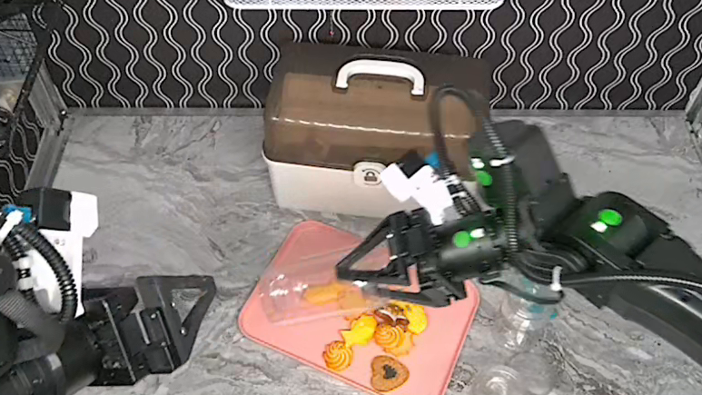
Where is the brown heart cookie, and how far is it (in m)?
(385, 372), 0.909 m
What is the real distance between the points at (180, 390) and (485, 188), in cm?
54.9
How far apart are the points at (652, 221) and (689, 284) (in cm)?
6.7
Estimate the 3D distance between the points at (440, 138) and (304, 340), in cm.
41.3
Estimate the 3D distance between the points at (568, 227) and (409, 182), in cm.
18.2
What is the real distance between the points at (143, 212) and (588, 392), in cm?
71.8
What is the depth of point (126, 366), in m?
0.458
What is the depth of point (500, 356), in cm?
94.2
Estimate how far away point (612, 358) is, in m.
0.934
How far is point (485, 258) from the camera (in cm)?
60.1
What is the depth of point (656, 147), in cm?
118.5
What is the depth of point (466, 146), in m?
0.590
